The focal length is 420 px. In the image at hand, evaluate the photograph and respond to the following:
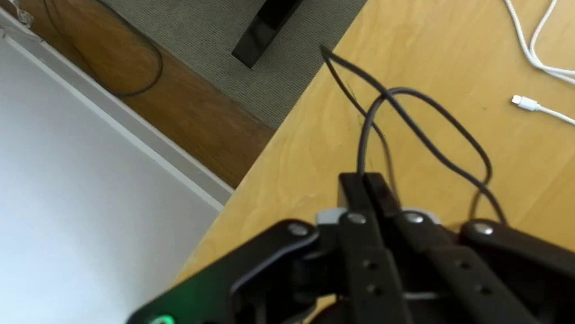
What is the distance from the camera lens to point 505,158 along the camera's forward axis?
0.439m

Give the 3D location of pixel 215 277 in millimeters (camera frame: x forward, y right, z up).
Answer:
(100, -17, -28)

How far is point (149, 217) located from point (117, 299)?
251 millimetres

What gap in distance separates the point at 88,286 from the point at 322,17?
0.913m

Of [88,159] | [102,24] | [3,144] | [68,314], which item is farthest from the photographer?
[102,24]

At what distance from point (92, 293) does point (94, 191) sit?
0.870ft

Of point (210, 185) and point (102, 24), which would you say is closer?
point (210, 185)

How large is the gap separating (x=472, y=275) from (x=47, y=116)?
102.1cm

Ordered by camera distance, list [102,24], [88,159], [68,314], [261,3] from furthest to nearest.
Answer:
[102,24] > [261,3] > [88,159] > [68,314]

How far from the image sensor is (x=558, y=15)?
426 mm

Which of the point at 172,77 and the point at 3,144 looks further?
the point at 172,77

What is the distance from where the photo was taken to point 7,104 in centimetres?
85.9

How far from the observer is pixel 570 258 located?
0.107 metres

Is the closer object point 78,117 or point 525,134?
point 525,134

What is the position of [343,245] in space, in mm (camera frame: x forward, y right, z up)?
(109, 15, -22)

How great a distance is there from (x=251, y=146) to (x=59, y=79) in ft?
1.825

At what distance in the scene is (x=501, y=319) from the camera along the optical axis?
0.078 m

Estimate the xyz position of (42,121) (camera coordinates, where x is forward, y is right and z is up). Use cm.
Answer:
(89.0, -52.7, 8.6)

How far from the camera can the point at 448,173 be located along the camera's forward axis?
448mm

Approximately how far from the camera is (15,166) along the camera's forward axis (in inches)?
27.84

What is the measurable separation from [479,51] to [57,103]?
95.1 cm

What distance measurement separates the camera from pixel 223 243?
49.0 centimetres

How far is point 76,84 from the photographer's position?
1.188 metres
